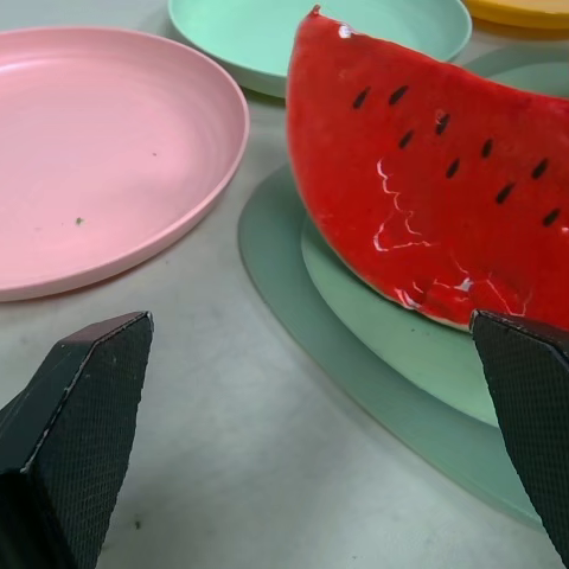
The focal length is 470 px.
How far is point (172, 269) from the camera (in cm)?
19.2
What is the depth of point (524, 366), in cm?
8.1
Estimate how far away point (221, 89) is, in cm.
24.2
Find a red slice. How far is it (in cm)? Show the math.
Position in the image: (460, 191)
Opposite edges: (426, 315), (505, 85)
Span in the image = √((505 - 426)² + (315 - 85)²) = 243 px
Real span ≈ 7.7 cm
Distance from the camera = focal length · real span / span in the image = 470 · 7.7 / 243 = 14.9 cm
